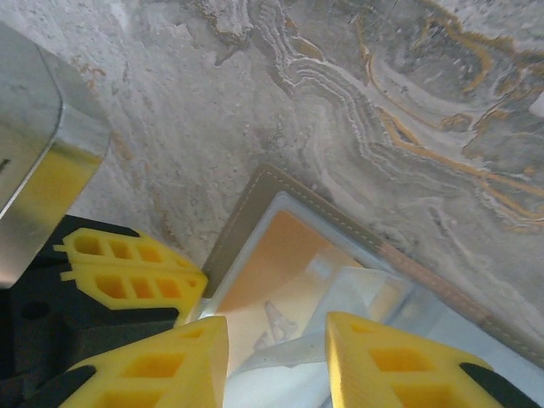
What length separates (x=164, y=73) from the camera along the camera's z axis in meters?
0.164

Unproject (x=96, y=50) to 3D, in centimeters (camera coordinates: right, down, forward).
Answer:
(-9.7, -8.4, 18.0)

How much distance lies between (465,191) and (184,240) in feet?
0.406

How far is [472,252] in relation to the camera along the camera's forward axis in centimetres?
11.8

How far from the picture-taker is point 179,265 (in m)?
0.145

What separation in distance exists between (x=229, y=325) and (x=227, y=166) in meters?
0.071

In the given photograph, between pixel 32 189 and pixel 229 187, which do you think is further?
pixel 229 187

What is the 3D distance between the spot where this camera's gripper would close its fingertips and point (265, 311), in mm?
43

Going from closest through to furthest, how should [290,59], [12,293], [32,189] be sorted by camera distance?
[32,189]
[12,293]
[290,59]

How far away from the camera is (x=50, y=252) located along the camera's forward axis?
4.11 inches

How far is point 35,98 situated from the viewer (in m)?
0.057

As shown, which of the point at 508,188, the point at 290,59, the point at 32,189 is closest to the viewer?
the point at 32,189

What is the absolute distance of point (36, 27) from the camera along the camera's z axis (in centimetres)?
19.7

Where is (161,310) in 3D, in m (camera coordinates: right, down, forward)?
(-0.039, 0.037, 0.115)

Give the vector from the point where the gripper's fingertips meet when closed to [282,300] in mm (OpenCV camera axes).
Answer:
(3, 3, 39)

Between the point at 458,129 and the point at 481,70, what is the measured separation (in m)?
0.021

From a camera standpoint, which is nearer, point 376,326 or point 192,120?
point 376,326

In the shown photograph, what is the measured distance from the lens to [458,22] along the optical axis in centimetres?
11.6

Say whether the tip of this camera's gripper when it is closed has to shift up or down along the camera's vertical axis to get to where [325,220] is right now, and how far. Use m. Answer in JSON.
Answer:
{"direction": "up", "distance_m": 0.029}

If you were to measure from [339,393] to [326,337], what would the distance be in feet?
0.053

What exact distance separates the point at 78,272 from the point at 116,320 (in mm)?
21

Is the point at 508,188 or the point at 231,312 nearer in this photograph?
the point at 508,188

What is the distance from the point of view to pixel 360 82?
12.9cm

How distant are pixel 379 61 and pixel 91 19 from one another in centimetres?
15.8

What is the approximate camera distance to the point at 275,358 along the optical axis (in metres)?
0.135

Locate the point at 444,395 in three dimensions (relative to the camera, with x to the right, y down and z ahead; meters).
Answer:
(0.031, 0.034, 0.059)

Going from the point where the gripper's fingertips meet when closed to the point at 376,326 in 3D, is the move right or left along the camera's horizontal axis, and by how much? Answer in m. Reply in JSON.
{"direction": "right", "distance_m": 0.024}
